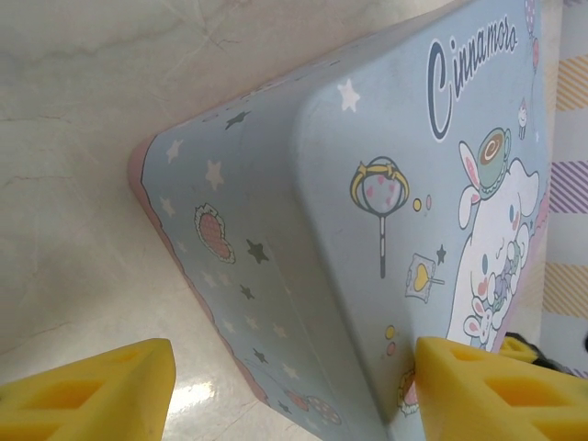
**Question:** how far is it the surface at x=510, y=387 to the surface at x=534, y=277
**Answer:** 0.554 m.

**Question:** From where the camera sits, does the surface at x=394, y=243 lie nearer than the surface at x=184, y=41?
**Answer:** Yes.

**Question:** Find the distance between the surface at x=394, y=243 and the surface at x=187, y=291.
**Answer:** 0.079 m.

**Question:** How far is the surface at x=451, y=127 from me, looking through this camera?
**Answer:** 0.100 m.

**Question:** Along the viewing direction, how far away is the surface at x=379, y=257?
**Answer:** 0.078 m.

